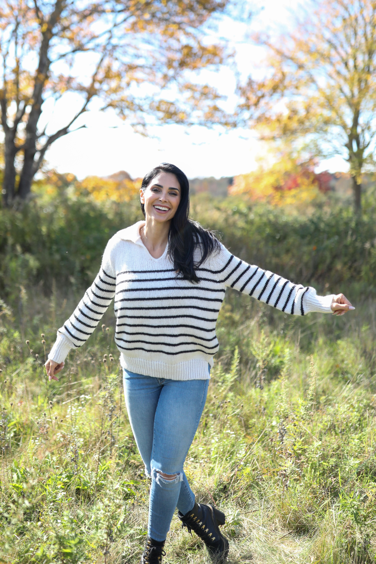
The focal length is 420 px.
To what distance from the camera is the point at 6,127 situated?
866cm

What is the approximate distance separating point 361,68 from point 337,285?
651 cm

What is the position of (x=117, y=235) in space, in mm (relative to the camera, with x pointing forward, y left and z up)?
(2402, 405, 264)

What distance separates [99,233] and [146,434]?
5.42 m

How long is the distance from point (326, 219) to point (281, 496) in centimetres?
681

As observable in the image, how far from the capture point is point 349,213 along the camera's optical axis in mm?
9164

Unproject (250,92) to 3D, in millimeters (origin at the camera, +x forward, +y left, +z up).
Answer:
(8125, -1217, 3669)

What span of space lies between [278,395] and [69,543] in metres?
1.89

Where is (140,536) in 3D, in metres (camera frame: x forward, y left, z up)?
(2.37, 0.27, -1.43)

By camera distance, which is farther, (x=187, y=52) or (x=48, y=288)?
(x=187, y=52)

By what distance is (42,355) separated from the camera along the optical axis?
4.15 m

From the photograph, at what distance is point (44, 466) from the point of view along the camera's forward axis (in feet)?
8.59

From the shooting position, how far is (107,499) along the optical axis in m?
1.94

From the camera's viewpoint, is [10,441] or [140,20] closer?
[10,441]

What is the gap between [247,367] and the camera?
13.0 ft

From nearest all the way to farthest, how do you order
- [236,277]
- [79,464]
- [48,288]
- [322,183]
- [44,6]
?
[236,277] → [79,464] → [48,288] → [44,6] → [322,183]

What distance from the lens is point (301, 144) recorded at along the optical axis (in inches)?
465

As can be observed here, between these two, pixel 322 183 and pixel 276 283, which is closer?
pixel 276 283

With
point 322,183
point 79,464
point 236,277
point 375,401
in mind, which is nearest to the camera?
point 236,277

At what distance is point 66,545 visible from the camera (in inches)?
76.5

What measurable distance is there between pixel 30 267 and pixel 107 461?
4.44 m

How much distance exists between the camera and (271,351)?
4312 millimetres

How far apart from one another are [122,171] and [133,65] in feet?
22.8
